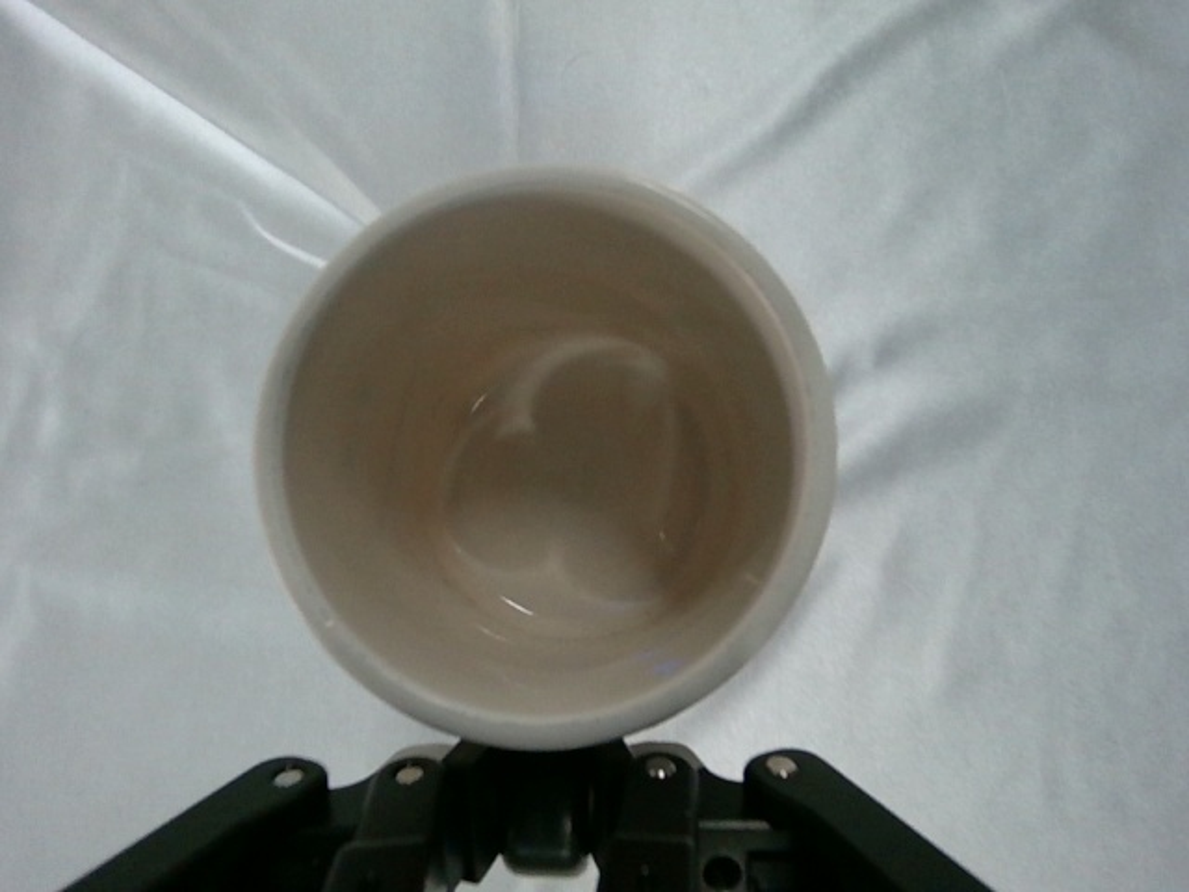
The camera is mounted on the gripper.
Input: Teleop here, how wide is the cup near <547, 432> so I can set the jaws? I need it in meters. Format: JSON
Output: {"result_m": 0.101}
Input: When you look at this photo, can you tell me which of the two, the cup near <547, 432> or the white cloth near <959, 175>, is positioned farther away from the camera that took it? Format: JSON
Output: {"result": "white cloth"}
